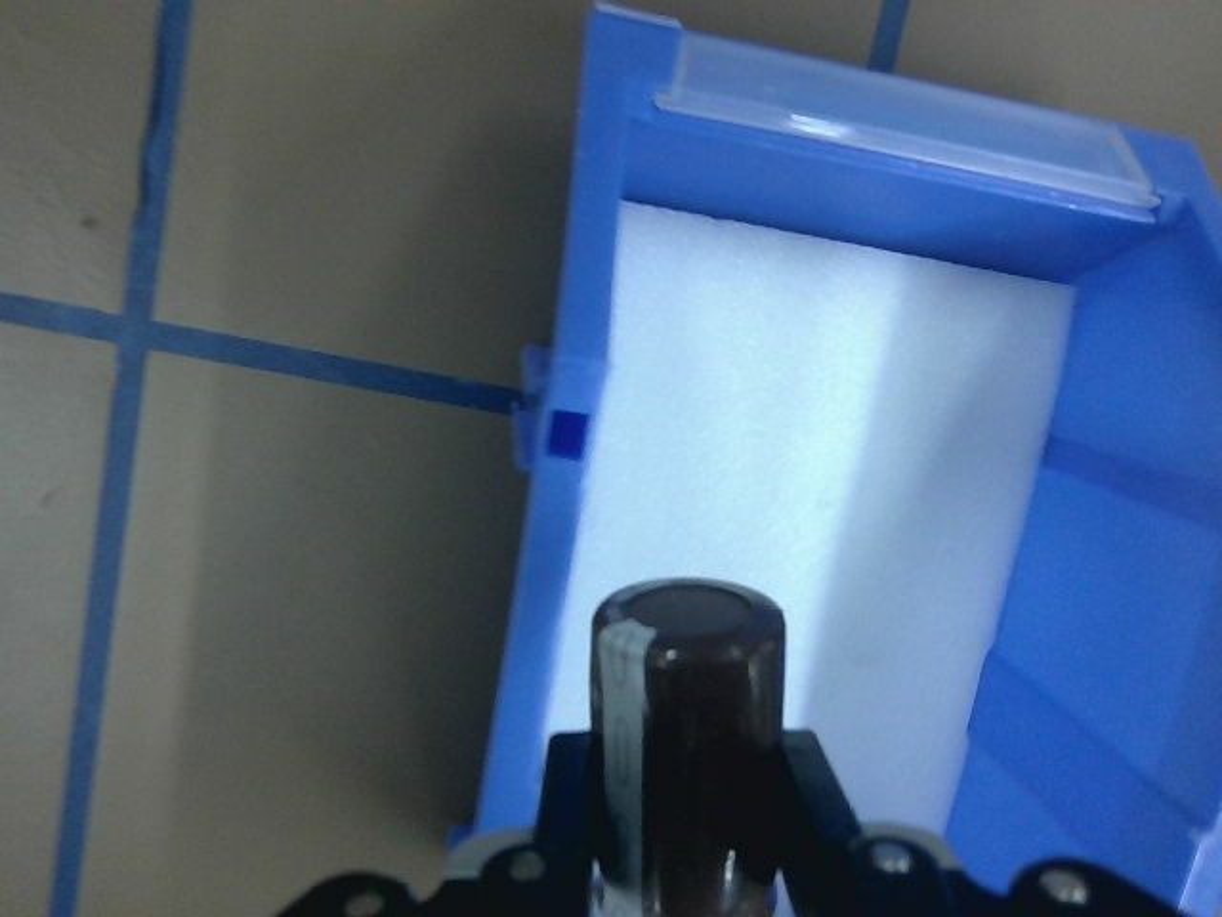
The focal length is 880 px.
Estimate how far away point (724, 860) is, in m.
0.134
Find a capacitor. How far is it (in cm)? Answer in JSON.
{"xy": [690, 650], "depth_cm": 12.7}
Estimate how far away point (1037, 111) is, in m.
0.281
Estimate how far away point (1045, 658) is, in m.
0.318
